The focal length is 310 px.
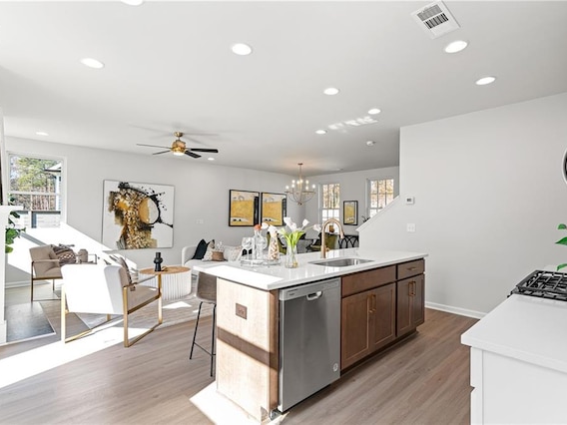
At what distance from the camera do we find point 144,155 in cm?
683

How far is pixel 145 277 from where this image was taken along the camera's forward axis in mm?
4414

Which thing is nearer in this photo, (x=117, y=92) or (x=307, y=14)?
(x=307, y=14)

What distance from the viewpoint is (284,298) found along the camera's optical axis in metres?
1.88

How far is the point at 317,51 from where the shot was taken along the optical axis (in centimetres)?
247

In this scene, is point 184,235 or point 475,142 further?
point 184,235

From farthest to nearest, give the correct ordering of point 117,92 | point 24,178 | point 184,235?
point 184,235
point 24,178
point 117,92

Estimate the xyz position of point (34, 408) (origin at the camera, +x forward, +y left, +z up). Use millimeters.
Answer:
(2083, 1628, -1287)

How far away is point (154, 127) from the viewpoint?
4743 millimetres

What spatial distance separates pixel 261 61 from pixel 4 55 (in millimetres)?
2164

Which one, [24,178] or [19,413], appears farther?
[24,178]

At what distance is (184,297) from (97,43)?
3.49m

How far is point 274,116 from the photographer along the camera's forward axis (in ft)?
13.5

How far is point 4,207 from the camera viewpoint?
309cm

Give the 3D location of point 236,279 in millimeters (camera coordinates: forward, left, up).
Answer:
(2019, 306, -441)

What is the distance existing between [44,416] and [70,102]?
3.30 metres

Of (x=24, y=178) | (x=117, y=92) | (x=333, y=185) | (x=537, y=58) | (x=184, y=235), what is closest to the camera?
(x=537, y=58)

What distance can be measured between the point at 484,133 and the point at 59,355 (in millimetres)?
5139

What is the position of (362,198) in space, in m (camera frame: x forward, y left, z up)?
(8.51, -2.24, 0.41)

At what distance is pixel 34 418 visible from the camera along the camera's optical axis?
1.98 metres

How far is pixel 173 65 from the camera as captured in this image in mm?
2782

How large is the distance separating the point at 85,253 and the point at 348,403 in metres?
5.12

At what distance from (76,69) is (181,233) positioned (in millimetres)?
4882
